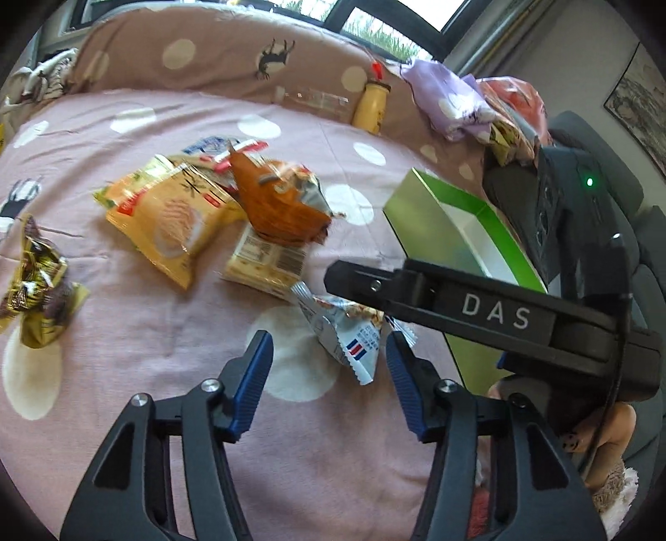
What distance separates pixel [442, 307] from the camera (centimetres)?

around 7.2 cm

Can you tell how far pixel [386, 77] is from the camera (centimetres)?

around 49.1 cm

Camera-to-pixel [326, 371] range (centimetres)?

around 16.5 cm

